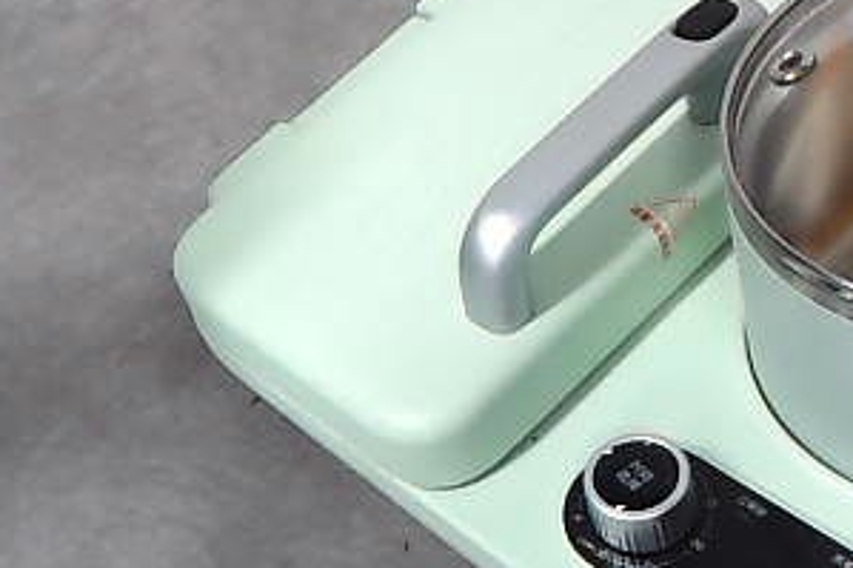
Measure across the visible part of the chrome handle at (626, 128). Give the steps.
True size ≈ 13.4 cm
Edges: (464, 303), (746, 0)
Size in the image = √((746 − 464)² + (303 − 0)²) = 414 px
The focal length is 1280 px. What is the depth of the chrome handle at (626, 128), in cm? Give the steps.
Depth = focal length × true size ÷ size in the image = 1280 × 13.4 ÷ 414 = 41.4 cm
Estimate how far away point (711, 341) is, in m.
0.438
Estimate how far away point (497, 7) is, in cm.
51.8
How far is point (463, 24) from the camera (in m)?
0.519
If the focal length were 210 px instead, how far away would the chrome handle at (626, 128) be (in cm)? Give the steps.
Depth = focal length × true size ÷ size in the image = 210 × 13.4 ÷ 414 = 6.8 cm
